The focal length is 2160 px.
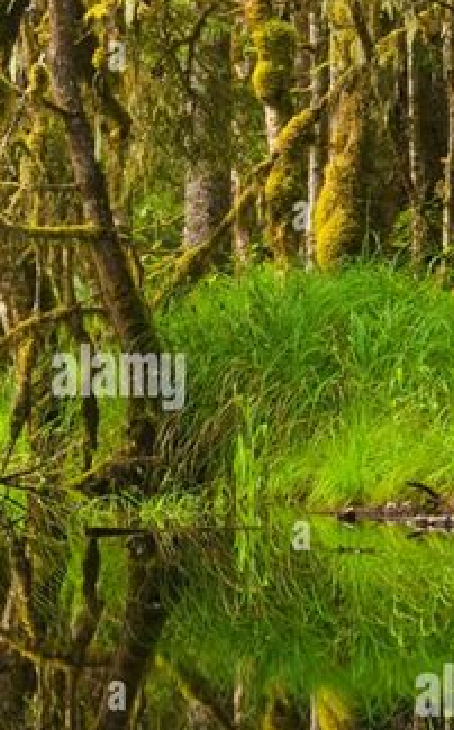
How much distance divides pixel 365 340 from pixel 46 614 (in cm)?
516

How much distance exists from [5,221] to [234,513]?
7.50 ft

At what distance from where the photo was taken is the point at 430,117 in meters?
20.2

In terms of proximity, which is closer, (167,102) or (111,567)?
(111,567)

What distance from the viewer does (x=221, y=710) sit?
696 centimetres

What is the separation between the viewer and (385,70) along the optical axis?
18.5 m

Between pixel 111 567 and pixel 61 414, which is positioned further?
pixel 61 414

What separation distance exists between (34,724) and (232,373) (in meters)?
7.09

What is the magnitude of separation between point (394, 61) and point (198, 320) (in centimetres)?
497

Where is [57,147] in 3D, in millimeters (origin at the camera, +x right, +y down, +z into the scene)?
(-1123, -1443, 14336)

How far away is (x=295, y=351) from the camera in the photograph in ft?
46.2

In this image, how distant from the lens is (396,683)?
740 centimetres

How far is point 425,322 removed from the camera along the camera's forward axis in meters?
14.2

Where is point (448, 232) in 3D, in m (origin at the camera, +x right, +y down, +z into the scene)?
(1.79, -1.07, 17.69)

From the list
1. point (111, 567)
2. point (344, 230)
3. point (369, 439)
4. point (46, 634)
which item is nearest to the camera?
point (46, 634)

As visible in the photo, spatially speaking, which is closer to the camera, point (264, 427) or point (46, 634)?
point (46, 634)

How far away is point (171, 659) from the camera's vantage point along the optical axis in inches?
316

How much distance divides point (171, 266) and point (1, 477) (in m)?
2.34

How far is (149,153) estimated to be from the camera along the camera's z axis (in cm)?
1445

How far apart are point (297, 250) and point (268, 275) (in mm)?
2421

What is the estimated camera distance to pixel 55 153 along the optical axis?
14357 mm

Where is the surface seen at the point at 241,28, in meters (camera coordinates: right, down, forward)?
(0.12, -2.95, 19.10)

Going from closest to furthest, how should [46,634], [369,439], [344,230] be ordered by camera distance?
1. [46,634]
2. [369,439]
3. [344,230]
